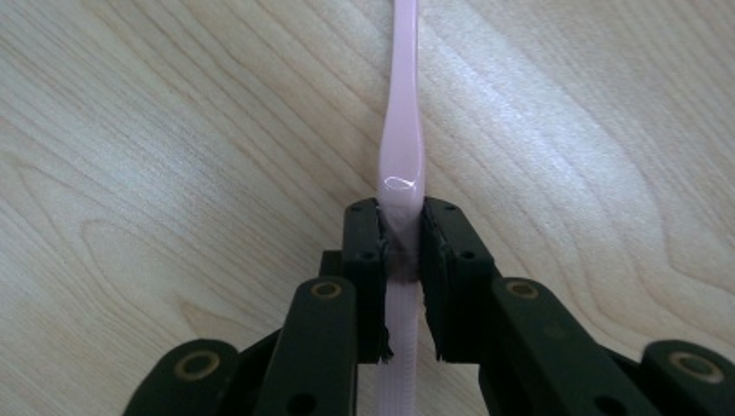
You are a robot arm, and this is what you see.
I want to know how far the spot at pixel 226,40 is from the camera. Answer in a sentence.

It's about 11.1 cm away.

what depth is the spot at pixel 96,132 at
Tell me briefly.

12.0 cm, roughly.

depth of the table at 174,130
Answer in a sentence.

It's about 11.8 cm away.

Need the farther of the pink toothbrush at 401,156 and the spot at pixel 732,255 from the camera. Tell me briefly.

The spot at pixel 732,255, by depth.

Could you estimate how far the spot at pixel 200,89 is from the camera? Tell me briefly.

Looks like 11.4 cm.

Need depth of the spot at pixel 125,92 from the camera. Tell me briefly.

Maybe 11.6 cm.

More than 6 cm between the camera and the spot at pixel 252,56? Yes or no?

Yes.

From where this photo was taken, how far away is the spot at pixel 578,229? Tell me briefly.

Close to 11.5 cm.

